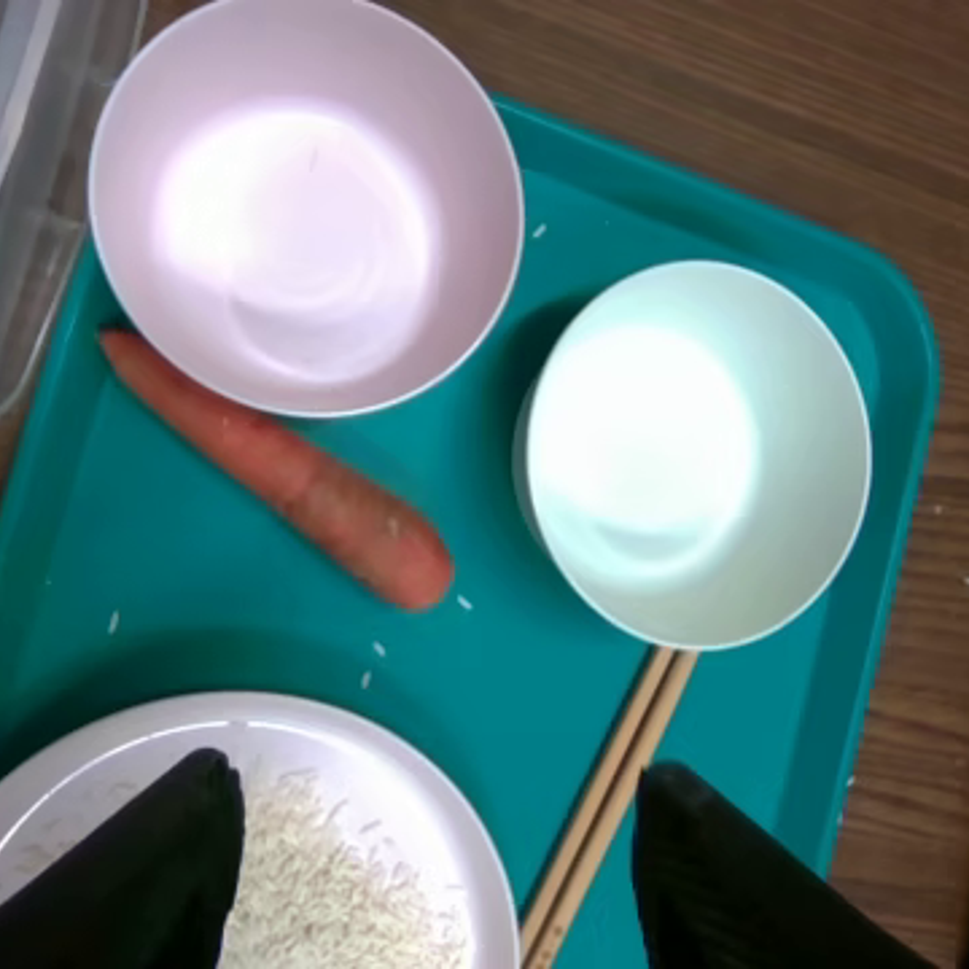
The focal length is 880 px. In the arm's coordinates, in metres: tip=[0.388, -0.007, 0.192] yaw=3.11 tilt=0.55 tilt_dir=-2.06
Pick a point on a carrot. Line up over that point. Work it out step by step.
Carrot: pixel (364, 526)
Where the gripper would land: (283, 608)
Error right in the image ≈ 0.021 m
Error up in the image ≈ 0.027 m
Image right, in the arm's axes = (cos(yaw), sin(yaw)) = (cos(3.11), sin(3.11)) = (-1.000, 0.032)
Image up, in the arm's axes = (-sin(yaw), cos(yaw)) = (-0.032, -1.000)
Move = error right × image right + error up × image up = 0.021 × (-1.000, 0.032) + 0.027 × (-0.032, -1.000) = (-0.022, -0.026) m
Goal = tip + move = (0.388, -0.007) + (-0.022, -0.026) = (0.366, -0.033) m
Length of the move = √((-0.022)² + (-0.026)²) = 0.034 m
Already lined up (within 0.02 m)? 0.034 ≥ 0.02, so no
